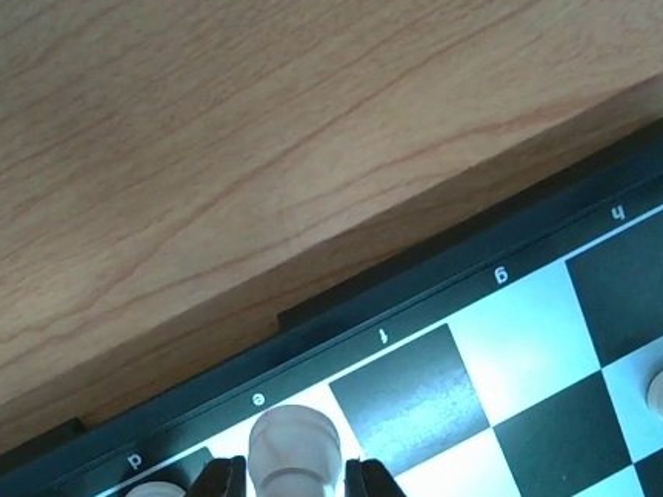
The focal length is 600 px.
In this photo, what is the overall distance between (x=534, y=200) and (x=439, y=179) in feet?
0.08

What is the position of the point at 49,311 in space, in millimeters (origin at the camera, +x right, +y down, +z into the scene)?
(-67, 15, 139)

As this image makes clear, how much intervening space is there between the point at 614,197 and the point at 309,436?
93 millimetres

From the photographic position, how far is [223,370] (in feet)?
0.44

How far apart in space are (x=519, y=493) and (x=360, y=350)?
61 mm

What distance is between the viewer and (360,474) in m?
0.08

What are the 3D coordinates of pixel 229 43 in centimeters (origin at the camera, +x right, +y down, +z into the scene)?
(-2.3, -4.6, 13.6)

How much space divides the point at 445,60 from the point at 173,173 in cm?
7.0

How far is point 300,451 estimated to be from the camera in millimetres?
98

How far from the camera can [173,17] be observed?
0.13m

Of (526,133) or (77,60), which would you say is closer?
(77,60)

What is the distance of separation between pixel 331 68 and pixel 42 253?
0.08 metres

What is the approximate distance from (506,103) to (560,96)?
0.047 ft

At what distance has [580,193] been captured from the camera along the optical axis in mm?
144

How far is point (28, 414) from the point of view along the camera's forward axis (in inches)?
5.62

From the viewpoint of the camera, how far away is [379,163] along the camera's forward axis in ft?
0.49

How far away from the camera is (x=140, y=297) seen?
0.469 feet

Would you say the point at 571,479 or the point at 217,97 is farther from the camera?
the point at 571,479

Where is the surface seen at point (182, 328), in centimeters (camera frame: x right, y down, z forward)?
(-3.7, 2.0, 14.7)

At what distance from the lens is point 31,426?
143mm

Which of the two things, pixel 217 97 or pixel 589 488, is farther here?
pixel 589 488
